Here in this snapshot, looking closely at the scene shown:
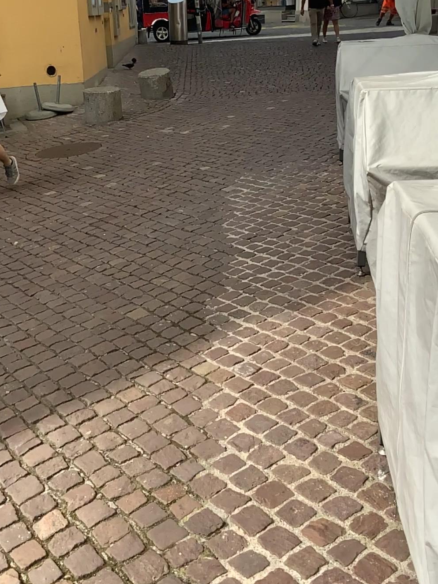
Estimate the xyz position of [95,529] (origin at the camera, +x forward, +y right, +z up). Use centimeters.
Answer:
(212, -37, -70)

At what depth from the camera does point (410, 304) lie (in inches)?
66.2

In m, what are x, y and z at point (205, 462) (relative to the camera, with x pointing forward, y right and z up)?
(2.37, -0.05, -0.57)

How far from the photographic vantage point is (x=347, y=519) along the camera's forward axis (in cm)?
205

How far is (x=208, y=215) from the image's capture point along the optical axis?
194 inches

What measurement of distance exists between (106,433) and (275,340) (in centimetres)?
89

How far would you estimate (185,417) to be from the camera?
264 centimetres

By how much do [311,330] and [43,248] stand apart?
2325 mm

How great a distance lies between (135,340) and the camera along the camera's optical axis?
129 inches

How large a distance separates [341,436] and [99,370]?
1.14 meters

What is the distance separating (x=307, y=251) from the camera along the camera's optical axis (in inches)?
161

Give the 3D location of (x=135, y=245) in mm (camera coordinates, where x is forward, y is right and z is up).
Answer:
(4550, -540, 307)

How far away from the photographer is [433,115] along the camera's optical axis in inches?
132

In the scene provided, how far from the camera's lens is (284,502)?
7.02ft

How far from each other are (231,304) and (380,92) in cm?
128

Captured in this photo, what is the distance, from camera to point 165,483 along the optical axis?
2.29 m
